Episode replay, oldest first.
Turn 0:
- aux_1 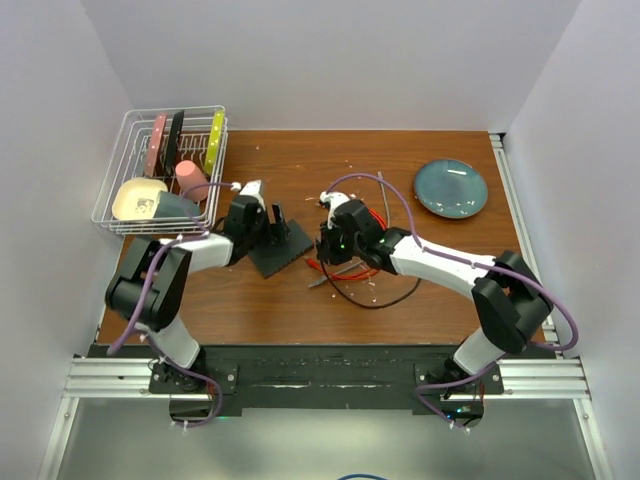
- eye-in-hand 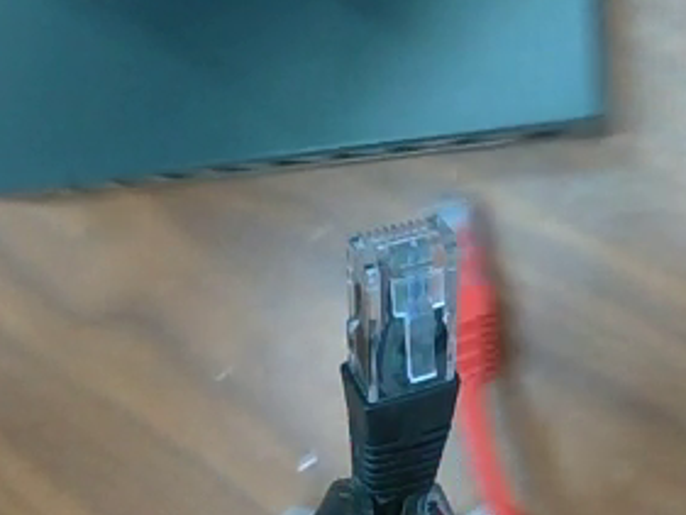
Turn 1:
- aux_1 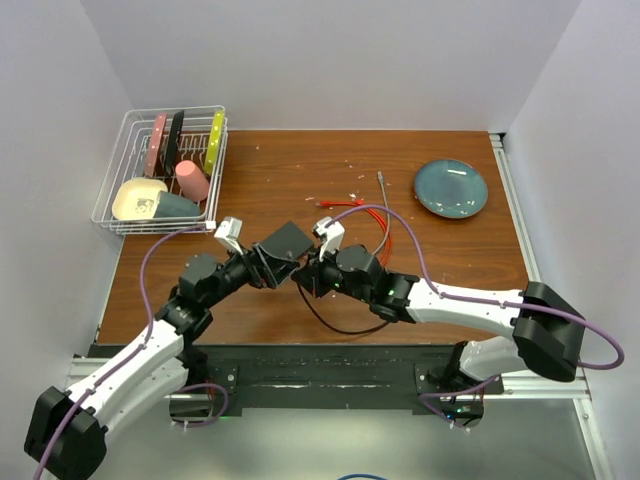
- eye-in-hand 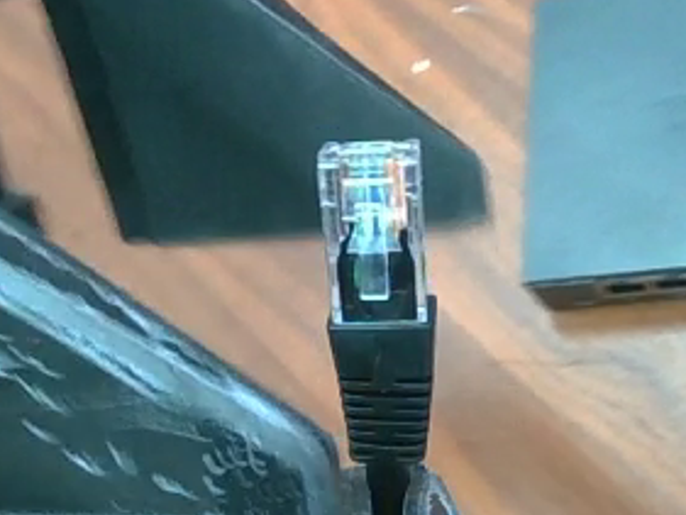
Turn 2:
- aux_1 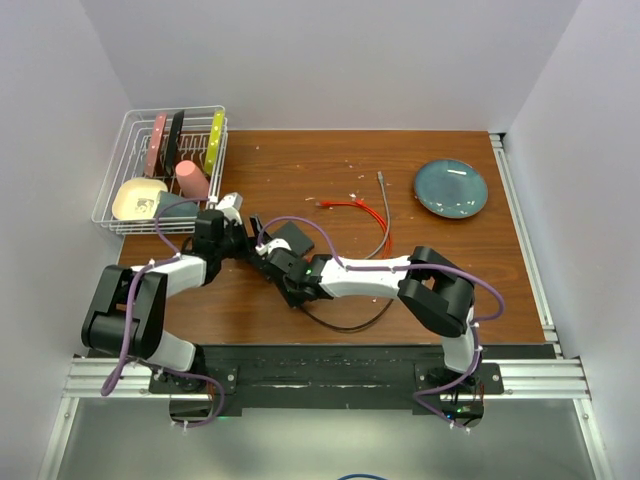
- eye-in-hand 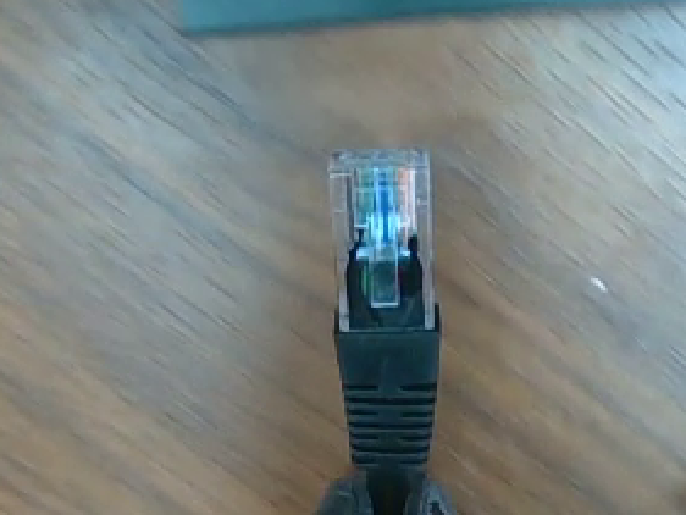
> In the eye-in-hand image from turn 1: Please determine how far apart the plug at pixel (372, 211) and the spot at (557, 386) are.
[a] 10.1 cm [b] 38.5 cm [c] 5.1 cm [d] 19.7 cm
d
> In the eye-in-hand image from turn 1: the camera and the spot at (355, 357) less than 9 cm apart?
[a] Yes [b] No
b
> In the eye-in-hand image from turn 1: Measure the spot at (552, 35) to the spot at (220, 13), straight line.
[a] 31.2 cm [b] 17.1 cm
b
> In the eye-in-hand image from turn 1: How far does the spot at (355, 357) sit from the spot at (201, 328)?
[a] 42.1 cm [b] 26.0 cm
b
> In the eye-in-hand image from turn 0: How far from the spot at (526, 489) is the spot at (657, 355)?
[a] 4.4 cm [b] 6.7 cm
a
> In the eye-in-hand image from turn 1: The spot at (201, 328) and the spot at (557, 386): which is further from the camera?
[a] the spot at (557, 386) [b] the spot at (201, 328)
b
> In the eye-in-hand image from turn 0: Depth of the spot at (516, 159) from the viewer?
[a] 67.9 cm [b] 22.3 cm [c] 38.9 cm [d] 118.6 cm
b
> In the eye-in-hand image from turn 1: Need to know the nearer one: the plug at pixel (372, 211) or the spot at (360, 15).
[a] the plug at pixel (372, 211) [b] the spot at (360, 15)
a
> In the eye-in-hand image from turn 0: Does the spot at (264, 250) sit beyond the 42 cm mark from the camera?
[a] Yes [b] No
b
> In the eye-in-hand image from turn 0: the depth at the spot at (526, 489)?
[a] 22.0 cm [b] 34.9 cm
a
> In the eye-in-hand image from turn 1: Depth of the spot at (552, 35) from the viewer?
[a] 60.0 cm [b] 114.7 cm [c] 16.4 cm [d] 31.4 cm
d
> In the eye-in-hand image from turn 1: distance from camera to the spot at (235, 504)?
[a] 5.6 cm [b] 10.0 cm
b
